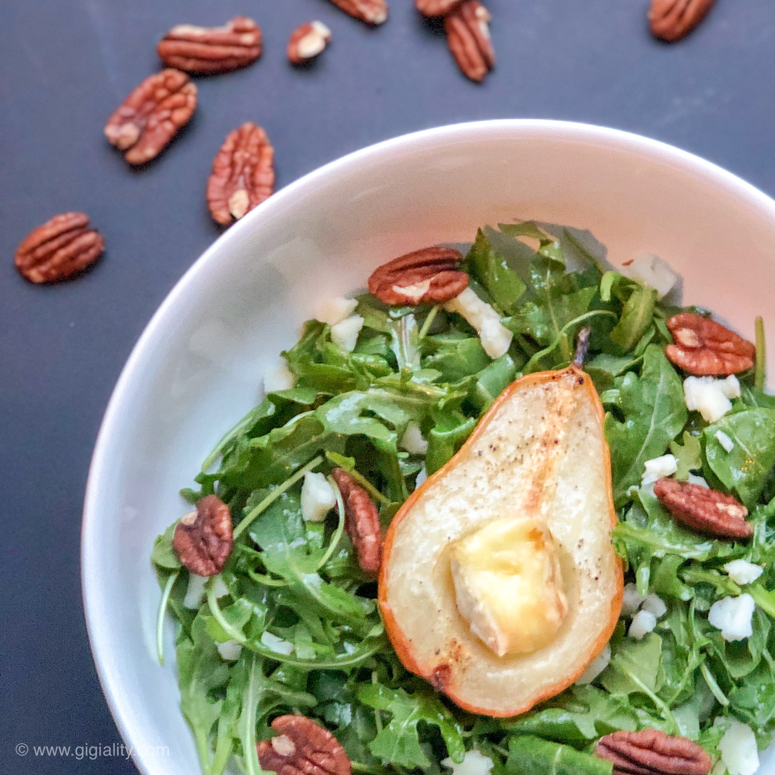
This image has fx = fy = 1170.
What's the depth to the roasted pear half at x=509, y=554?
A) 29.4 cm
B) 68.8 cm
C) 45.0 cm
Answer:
A
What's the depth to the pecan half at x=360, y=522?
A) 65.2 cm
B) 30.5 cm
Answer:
B
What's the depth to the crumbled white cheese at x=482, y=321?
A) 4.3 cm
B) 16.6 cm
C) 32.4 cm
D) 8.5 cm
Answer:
C
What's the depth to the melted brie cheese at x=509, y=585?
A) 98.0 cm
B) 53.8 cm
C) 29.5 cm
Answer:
C
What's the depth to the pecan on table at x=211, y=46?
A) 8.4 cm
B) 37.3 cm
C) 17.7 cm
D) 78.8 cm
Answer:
B
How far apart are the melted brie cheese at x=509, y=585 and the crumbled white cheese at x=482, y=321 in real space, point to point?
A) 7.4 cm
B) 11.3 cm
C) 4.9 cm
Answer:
A
